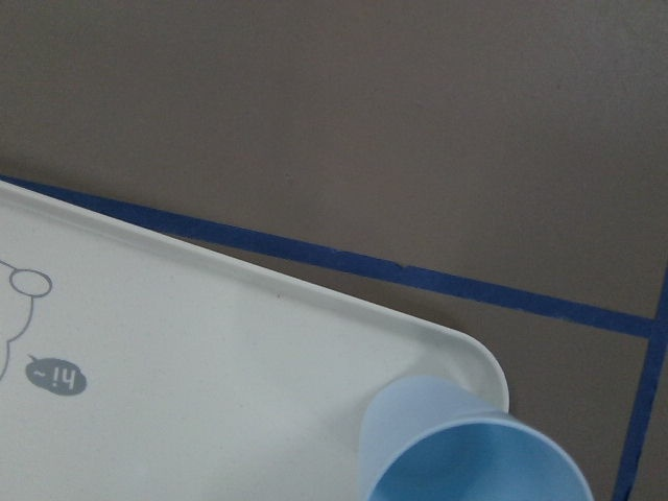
<question>Find the depth of the point at <605, 116>.
1: 23 cm
2: 44 cm</question>
<answer>1</answer>
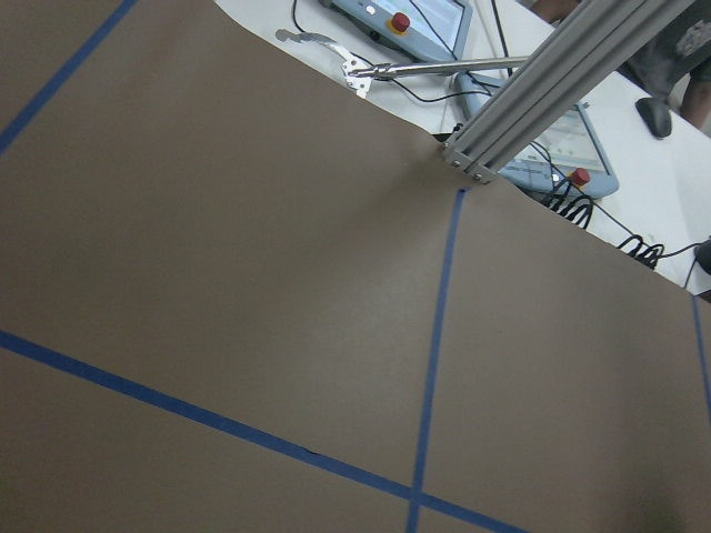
<question>Find the depth of the point at <266, 491>.
1: 14 cm
2: 22 cm
3: 37 cm
4: 61 cm</question>
<answer>3</answer>
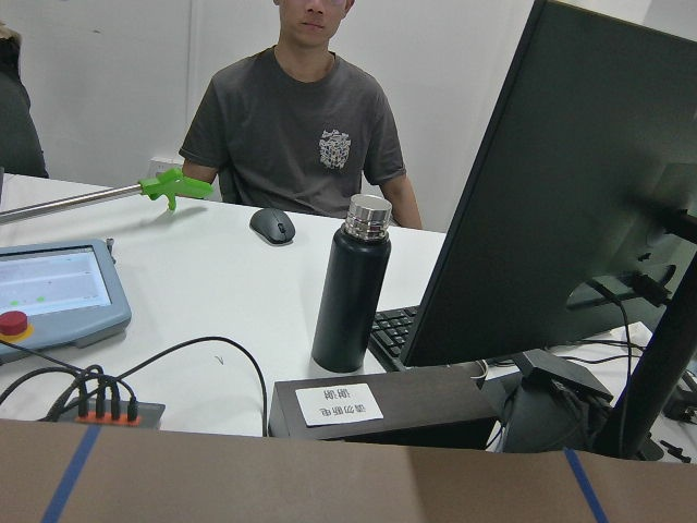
<question>Find the depth of the point at <444, 303>.
1: 62 cm
2: 88 cm
3: 31 cm
4: 44 cm</question>
<answer>4</answer>
